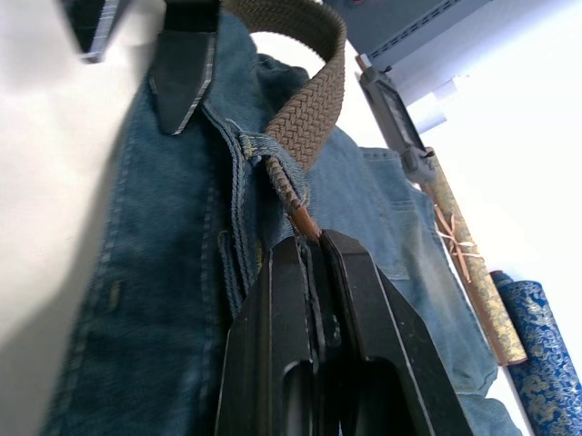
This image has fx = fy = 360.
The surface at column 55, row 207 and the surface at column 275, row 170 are 6.8 cm apart.
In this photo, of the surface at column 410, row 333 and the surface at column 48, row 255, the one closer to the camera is the surface at column 410, row 333.
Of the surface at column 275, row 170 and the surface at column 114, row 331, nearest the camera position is the surface at column 114, row 331.
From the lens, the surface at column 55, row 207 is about 10.1 cm away.
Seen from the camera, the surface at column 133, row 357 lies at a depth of 9.5 cm.
